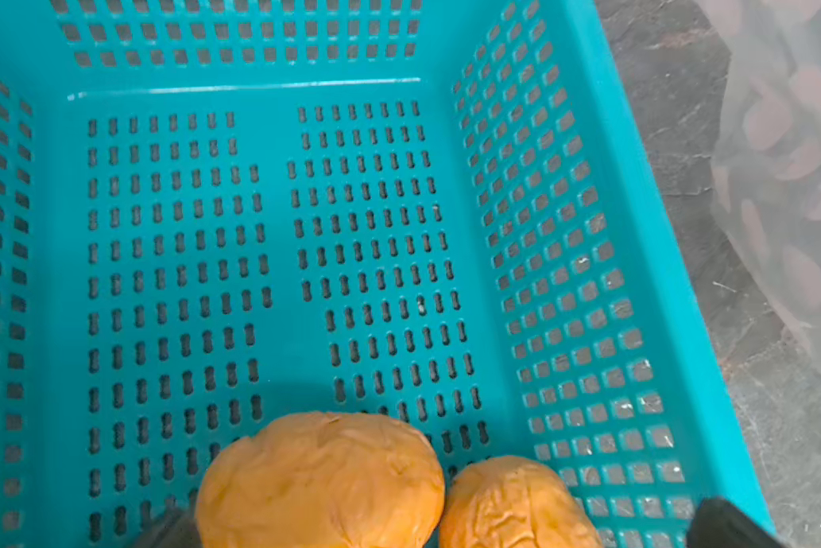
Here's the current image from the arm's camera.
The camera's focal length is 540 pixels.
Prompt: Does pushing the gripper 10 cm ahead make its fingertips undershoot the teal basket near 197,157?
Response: Yes.

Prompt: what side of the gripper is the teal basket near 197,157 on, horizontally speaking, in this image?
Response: left

